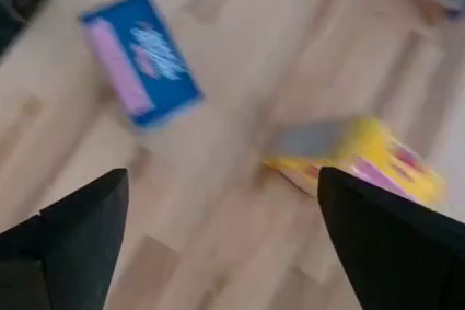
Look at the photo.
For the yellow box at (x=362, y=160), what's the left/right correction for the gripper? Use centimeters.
Right: 9.4 centimeters.
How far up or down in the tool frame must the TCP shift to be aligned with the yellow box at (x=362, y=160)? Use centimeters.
Down: 4.5 centimeters.
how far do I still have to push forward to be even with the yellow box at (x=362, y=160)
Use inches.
Approximately 4.0 inches.
